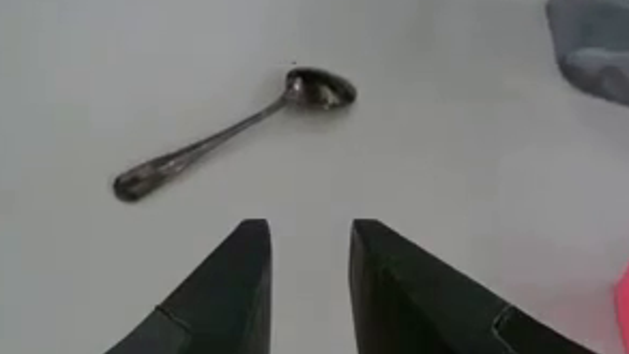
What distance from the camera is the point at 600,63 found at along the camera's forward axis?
0.483m

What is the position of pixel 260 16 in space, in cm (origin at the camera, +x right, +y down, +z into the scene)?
(-3.7, -10.9, 46.4)

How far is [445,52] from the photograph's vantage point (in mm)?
486

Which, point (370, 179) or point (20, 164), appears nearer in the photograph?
point (20, 164)

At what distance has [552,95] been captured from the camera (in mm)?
483

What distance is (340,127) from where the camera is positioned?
1.347ft

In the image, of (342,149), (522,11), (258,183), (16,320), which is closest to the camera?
(16,320)

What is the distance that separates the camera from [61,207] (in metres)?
0.326

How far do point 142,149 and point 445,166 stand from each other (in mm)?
173

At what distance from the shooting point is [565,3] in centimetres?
51.6

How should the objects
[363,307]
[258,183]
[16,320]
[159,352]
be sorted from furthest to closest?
[258,183] > [16,320] > [363,307] > [159,352]

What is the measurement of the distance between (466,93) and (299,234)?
6.89 inches

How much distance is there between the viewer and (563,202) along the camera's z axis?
1.359ft

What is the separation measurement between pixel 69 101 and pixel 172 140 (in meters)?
0.061

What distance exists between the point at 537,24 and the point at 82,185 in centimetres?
37.1

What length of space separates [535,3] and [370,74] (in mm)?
193

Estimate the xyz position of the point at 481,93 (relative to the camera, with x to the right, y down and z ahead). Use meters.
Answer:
(0.109, -0.056, 0.466)

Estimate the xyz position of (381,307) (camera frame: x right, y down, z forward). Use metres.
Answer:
(0.008, 0.017, 0.091)

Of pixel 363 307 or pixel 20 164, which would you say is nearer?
pixel 363 307

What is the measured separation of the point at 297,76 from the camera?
1.378 feet

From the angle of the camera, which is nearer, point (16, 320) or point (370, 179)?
point (16, 320)

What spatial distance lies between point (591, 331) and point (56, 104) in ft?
0.979

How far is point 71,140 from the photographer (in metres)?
0.354
